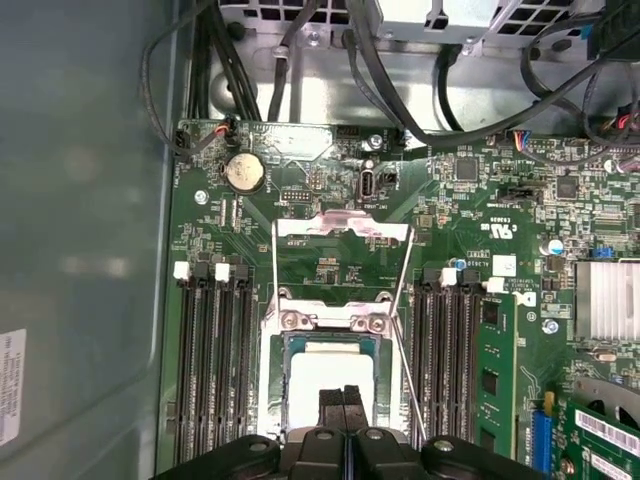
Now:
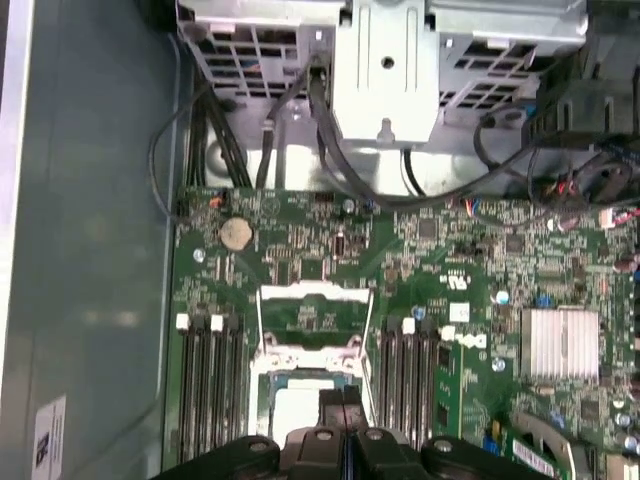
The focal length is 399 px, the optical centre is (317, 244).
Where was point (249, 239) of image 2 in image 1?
[260, 178]
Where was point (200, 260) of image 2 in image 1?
[203, 203]
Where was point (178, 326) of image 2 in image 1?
[176, 276]
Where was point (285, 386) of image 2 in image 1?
[302, 350]
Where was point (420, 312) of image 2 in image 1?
[460, 263]
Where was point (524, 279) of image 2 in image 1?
[578, 228]
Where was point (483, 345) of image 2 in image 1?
[532, 304]
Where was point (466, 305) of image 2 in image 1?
[512, 257]
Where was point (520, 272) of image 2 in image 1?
[574, 220]
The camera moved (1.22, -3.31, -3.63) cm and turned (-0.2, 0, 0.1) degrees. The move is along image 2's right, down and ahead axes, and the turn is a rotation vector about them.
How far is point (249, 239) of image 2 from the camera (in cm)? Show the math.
Same point in image 1: (260, 178)
Lens distortion: small
Without the rotation = (260, 178) rotated by (0.2, 0, -0.1) degrees = (260, 177)
Disparity in y = 177 − 239 = -62 px
Pixels from centre = 177 − 244 = -67 px
Depth = (focal length × move down − pixels from centre × move ahead) / disparity = (399 × (-3.31) − (-67) × (-3.63)) / (-62) = (-1320.69 − 243.21) / (-62) = -1563.9 / (-62) = 25.2 cm
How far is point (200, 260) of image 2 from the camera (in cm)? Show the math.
Same point in image 1: (203, 203)
Lens distortion: small
Without the rotation = (203, 203) rotated by (0.2, 0, -0.1) degrees = (203, 202)
Disparity in y = 202 − 260 = -58 px
Pixels from centre = 202 − 244 = -42 px
Depth = (focal length × move down − pixels from centre × move ahead) / disparity = (399 × (-3.31) − (-42) × (-3.63)) / (-58) = (-1320.69 − 152.46) / (-58) = -1473.15 / (-58) = 25.4 cm
